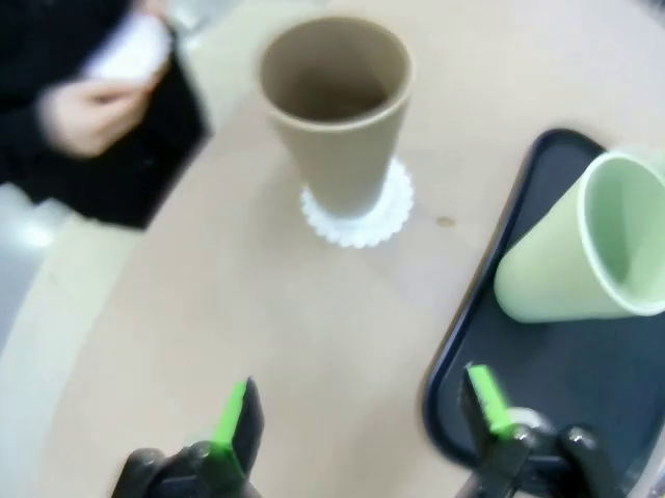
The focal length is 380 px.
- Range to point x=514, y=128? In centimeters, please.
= 33.3
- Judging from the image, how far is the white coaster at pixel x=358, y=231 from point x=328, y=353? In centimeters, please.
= 10.3
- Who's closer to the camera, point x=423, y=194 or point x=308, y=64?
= point x=308, y=64
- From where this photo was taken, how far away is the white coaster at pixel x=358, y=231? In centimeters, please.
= 31.8
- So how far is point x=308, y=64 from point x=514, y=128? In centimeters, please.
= 23.3
